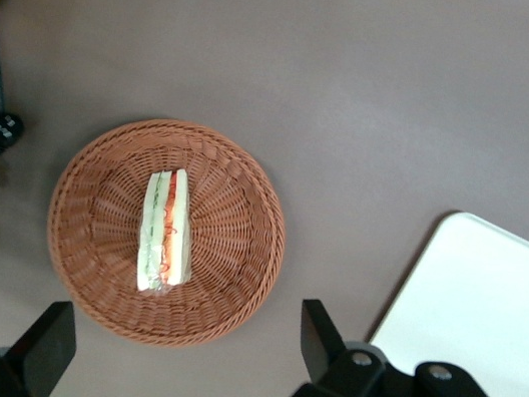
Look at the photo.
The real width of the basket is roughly 11.5 inches.
